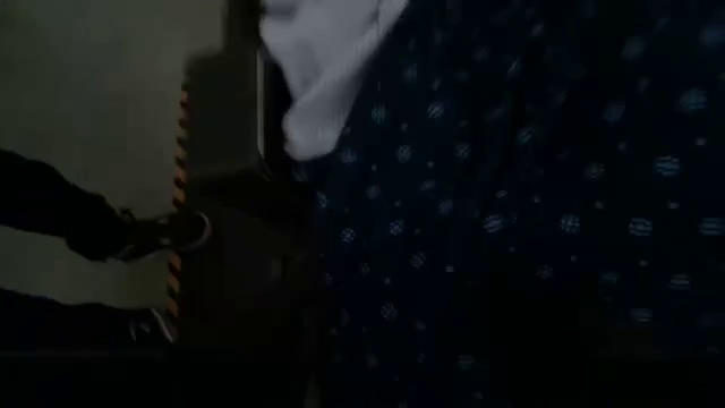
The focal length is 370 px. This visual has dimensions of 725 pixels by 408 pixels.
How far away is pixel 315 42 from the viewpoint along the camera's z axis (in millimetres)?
175
